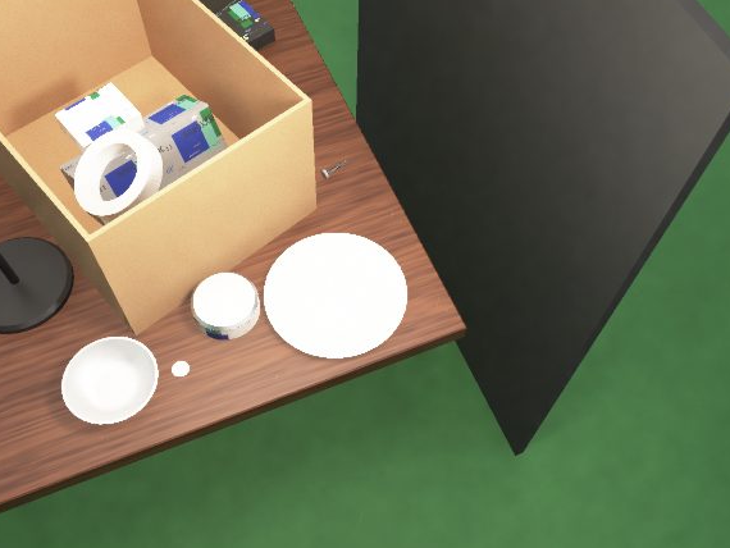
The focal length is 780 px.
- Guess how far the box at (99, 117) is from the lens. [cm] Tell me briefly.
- 102.3 cm from the camera.
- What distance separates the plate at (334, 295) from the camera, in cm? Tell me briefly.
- The plate at (334, 295) sits about 102.9 cm away.
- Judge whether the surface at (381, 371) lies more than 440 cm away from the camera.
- no
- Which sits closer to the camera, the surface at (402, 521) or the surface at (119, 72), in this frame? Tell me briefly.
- The surface at (119, 72) is nearer.
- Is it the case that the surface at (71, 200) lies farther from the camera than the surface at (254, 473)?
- no
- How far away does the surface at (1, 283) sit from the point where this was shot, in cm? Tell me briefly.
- About 100.9 cm.
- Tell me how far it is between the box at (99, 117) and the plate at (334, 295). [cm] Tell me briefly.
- Close to 38.5 cm.
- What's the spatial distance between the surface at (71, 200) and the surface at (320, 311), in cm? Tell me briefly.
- About 39.2 cm, straight-line.
